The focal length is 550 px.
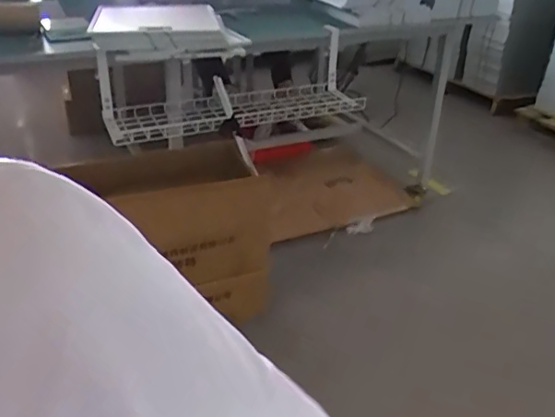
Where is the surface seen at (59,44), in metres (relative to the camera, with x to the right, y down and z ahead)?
(-0.602, -0.452, 1.508)

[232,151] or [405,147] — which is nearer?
[232,151]

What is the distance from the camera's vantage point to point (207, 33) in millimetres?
1391

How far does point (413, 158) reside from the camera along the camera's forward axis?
2397mm

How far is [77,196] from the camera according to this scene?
19.3cm

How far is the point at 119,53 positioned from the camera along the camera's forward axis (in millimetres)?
1326

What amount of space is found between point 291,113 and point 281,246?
0.63 metres

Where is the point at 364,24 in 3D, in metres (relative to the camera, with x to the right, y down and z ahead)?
(0.309, -0.653, 1.938)

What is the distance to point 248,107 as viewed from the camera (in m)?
1.61

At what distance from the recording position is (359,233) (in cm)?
205.7

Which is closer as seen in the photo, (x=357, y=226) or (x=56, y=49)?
(x=56, y=49)

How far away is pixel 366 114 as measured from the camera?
276.0 centimetres

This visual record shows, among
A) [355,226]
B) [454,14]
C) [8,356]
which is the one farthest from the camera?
[355,226]

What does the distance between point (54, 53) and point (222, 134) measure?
1.730 ft

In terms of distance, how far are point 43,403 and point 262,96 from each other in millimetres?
1641

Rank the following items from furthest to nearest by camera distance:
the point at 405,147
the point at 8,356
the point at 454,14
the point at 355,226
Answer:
the point at 405,147
the point at 355,226
the point at 454,14
the point at 8,356

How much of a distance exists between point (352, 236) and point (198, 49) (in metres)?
1.02

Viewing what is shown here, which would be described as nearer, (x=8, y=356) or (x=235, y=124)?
(x=8, y=356)

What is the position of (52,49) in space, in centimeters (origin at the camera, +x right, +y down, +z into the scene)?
(-63.1, -44.5, 152.8)

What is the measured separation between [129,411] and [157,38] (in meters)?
1.31

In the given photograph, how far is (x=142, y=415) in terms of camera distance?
0.18 m

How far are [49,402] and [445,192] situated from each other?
2.46m

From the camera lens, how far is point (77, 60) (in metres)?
1.49
